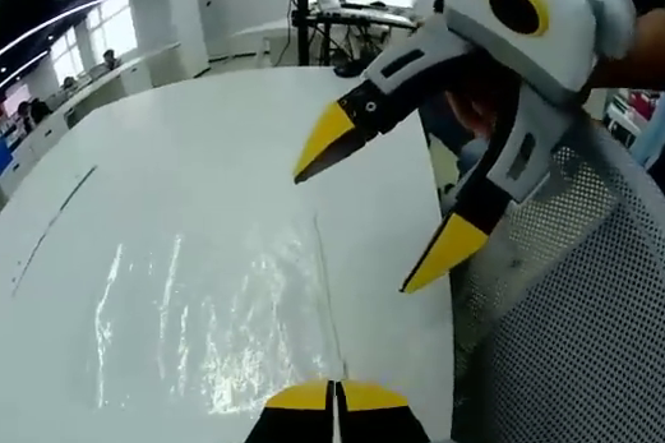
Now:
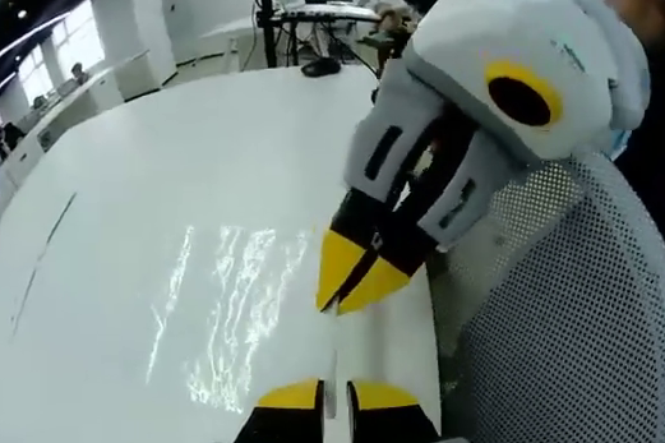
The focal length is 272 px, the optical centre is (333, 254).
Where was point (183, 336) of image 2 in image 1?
[188, 324]
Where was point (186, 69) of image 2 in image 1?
[219, 65]
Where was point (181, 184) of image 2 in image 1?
[203, 171]
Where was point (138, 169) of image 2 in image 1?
[160, 153]
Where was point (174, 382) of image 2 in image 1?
[172, 371]
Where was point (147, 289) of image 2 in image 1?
[156, 272]
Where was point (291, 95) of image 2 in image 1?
[321, 92]
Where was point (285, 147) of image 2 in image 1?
hidden
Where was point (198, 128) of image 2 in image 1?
[225, 118]
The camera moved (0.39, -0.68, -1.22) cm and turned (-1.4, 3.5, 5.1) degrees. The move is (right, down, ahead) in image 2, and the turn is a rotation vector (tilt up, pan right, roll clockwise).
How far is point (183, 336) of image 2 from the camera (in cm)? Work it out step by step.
Same point in image 1: (188, 324)
Lens distortion: too large to triangulate
Estimated depth ≈ 20.5 cm
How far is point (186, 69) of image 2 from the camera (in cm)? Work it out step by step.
Same point in image 1: (219, 65)
Lens distortion: too large to triangulate
Estimated depth ≈ 324.9 cm
